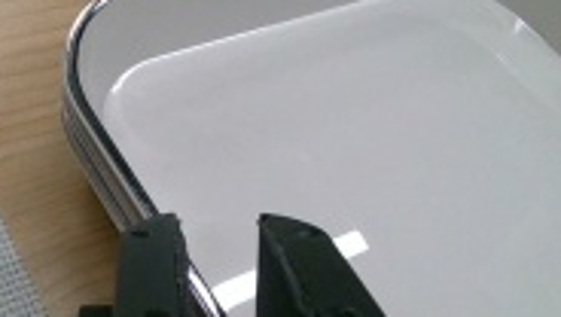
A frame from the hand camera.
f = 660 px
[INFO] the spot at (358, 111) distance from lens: 18 cm.
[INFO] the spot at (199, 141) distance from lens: 16 cm.
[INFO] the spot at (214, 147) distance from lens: 16 cm.
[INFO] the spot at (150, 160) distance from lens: 15 cm.
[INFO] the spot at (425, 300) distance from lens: 15 cm.
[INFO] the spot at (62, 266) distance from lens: 13 cm.
